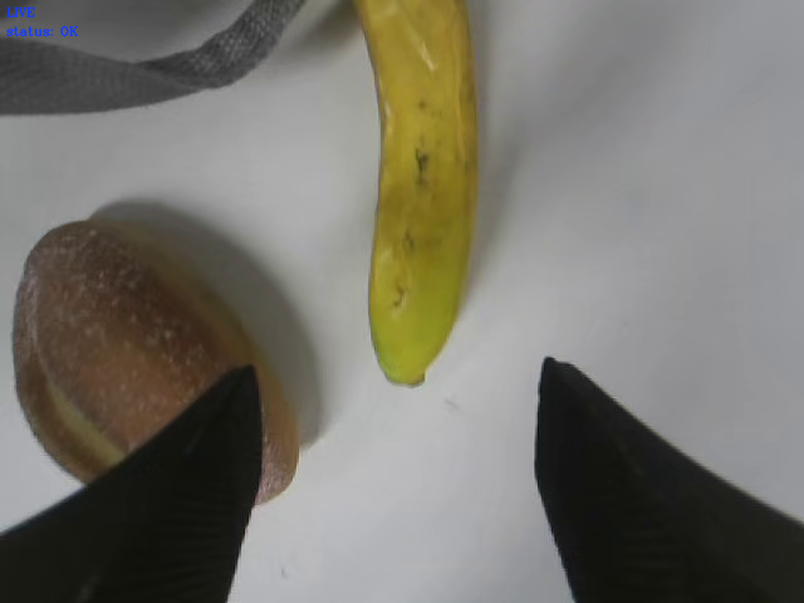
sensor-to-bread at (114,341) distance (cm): 18
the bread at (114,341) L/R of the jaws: left
